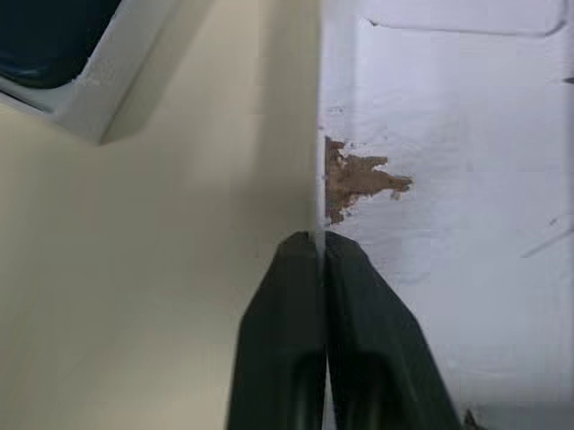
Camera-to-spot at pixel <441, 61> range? 4.7 inches
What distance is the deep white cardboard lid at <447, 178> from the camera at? 4.5 inches
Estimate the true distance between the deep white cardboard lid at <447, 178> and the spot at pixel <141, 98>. 4.2 inches
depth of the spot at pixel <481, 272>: 4.3 inches
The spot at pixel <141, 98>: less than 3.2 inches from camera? No
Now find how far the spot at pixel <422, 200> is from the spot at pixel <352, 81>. 1.8 inches
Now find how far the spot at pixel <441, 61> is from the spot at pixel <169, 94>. 3.7 inches
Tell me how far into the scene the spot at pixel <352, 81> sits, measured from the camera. 4.6 inches
